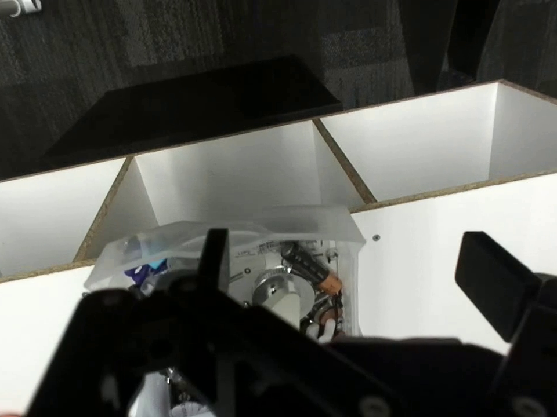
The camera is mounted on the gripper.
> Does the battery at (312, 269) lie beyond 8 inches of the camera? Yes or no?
yes
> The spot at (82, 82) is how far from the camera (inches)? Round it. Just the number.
43
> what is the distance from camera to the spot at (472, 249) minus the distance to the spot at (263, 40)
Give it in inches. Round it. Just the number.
-37
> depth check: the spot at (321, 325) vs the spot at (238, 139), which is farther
spot at (238, 139)
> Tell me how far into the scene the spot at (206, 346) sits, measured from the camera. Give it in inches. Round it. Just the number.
4
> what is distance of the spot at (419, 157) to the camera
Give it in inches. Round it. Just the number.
29
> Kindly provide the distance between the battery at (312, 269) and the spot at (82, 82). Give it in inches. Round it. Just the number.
40
